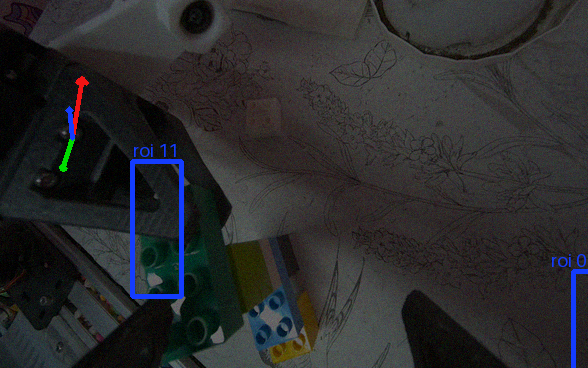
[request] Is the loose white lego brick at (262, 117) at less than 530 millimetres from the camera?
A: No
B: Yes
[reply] B
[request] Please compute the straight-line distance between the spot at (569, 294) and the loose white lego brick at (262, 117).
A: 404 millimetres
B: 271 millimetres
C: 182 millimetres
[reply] B
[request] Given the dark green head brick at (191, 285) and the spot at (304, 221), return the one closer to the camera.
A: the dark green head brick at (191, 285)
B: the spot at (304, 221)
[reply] A
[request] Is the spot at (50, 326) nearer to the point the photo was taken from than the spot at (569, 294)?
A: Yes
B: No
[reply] B
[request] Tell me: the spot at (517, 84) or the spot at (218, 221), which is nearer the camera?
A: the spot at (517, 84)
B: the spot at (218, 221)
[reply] B
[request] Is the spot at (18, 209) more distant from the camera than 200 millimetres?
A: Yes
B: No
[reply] B
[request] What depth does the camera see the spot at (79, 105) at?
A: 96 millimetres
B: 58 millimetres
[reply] A
